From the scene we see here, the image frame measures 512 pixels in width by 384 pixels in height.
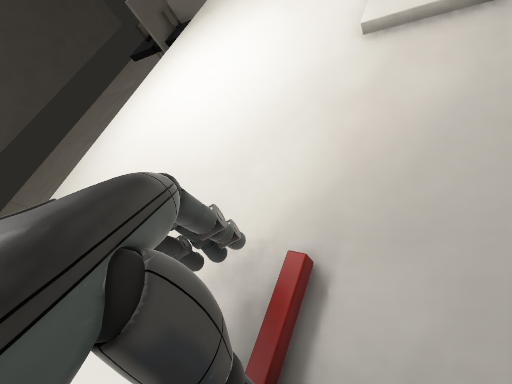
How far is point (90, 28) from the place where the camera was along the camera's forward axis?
734.9cm

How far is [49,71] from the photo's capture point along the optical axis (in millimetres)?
6699

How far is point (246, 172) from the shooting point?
1.111 ft

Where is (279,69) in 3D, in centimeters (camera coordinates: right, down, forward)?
(3.6, -18.9, 43.8)

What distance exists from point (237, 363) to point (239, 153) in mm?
282

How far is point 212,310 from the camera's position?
9.5cm

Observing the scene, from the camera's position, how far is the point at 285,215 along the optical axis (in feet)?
0.901

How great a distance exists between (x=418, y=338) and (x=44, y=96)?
8530mm

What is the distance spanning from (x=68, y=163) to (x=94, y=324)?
4192 millimetres

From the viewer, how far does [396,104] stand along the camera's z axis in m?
0.285

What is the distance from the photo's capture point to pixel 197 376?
0.088m

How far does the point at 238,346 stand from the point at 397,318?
12.0 centimetres

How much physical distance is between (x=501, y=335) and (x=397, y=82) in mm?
244

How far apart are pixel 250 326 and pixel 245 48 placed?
49.9 centimetres

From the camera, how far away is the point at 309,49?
0.428 m

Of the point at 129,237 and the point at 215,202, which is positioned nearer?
the point at 129,237

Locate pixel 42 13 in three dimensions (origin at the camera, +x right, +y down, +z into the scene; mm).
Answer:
(-4899, -4096, 6527)

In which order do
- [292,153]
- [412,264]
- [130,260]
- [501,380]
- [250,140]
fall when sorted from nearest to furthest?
[130,260], [501,380], [412,264], [292,153], [250,140]

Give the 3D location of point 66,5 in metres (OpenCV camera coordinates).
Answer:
(-4.593, -4.520, 6.895)

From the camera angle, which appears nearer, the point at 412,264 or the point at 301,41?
the point at 412,264

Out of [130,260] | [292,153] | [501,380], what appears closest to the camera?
[130,260]

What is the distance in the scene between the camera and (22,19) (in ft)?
20.501

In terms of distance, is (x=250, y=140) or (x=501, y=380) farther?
(x=250, y=140)
